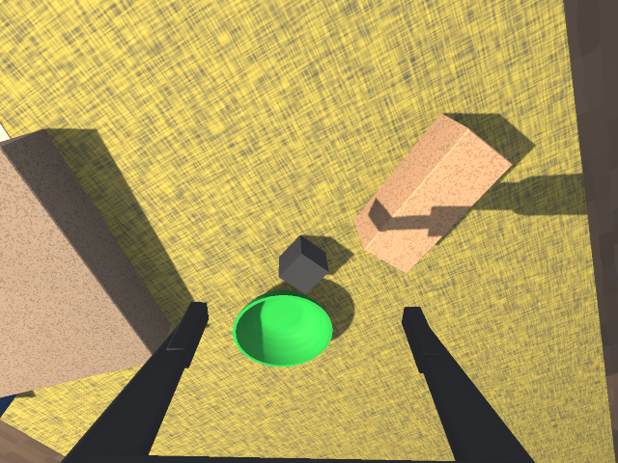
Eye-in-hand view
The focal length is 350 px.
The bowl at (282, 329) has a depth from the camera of 14.4 inches.
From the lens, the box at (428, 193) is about 9.7 inches away.
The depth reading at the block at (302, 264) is 11.5 inches.
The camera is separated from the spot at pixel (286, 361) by 14.1 inches.
